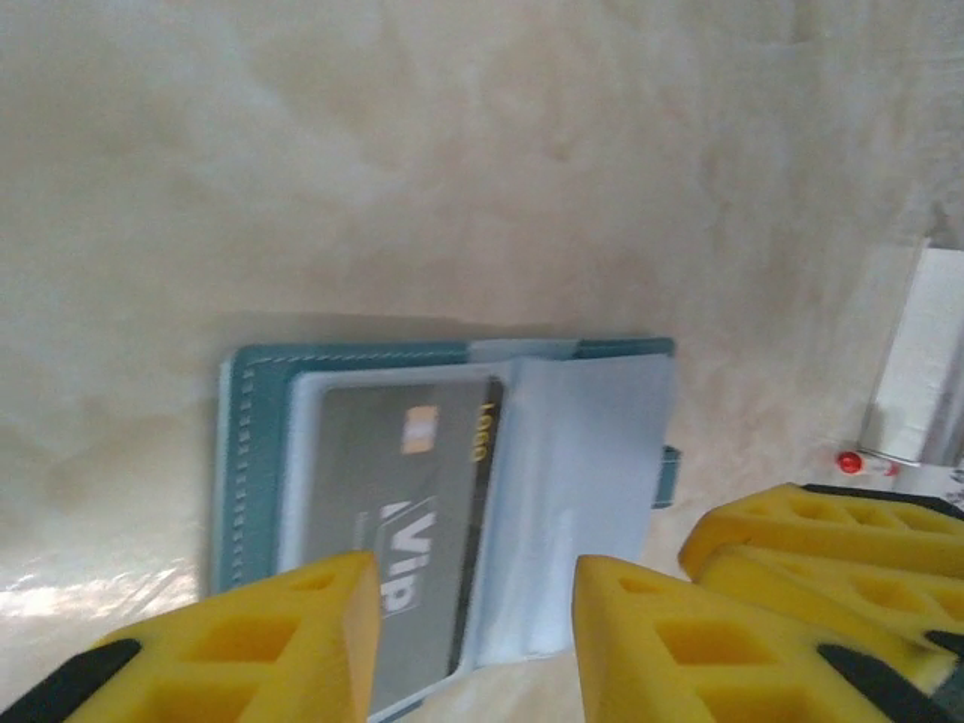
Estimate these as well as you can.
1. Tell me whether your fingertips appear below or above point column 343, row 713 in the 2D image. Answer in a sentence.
In the 2D image, the fingertips are above point column 343, row 713.
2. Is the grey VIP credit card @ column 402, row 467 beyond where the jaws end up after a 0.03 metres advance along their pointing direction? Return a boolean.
true
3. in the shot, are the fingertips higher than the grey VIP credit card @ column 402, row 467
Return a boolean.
False.
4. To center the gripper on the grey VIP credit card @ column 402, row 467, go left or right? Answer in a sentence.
The grey VIP credit card @ column 402, row 467 is positioned to the gripper's left.
